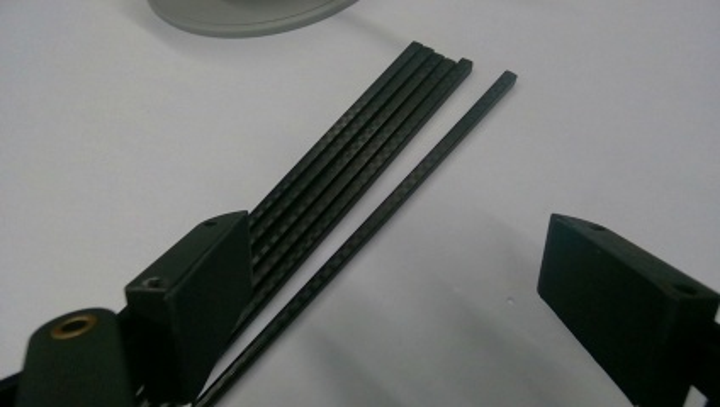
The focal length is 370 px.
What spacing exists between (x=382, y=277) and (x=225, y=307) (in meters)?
0.065

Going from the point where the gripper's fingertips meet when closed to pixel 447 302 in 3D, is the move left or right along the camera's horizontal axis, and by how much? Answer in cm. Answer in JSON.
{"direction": "right", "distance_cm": 2.1}

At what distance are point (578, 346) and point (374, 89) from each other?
4.97 inches

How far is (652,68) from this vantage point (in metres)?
0.167

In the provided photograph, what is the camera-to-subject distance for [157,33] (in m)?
0.210

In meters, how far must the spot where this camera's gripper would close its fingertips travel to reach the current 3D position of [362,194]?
0.036

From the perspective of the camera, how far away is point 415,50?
6.96 inches

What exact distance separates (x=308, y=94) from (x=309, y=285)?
9.4cm

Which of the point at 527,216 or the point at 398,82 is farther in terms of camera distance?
the point at 398,82

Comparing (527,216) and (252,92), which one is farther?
(252,92)

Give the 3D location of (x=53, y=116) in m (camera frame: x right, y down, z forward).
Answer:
(-0.154, -0.044, 0.184)

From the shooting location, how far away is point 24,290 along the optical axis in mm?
138

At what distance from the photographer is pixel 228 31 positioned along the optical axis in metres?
0.199

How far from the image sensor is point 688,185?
5.41 inches

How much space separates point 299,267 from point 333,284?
0.56 inches

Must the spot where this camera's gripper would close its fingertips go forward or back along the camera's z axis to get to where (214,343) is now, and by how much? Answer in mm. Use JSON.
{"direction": "back", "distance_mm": 40}

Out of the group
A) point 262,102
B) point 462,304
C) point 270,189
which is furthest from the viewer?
point 262,102

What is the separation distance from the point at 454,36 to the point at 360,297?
5.56 inches

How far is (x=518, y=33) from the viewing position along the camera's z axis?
18.5 cm

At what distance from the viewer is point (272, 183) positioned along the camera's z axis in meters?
0.153

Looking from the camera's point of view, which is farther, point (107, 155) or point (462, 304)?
point (107, 155)

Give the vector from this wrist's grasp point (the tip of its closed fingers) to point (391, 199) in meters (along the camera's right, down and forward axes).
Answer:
(0.004, -0.008, 0.031)

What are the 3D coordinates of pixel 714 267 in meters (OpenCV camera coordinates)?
(0.118, 0.021, 0.123)

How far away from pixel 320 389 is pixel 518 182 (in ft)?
0.341

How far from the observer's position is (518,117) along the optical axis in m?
0.159

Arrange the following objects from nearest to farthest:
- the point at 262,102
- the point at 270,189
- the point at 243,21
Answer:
the point at 270,189, the point at 262,102, the point at 243,21

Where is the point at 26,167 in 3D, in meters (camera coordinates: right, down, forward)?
(-0.153, -0.017, 0.169)
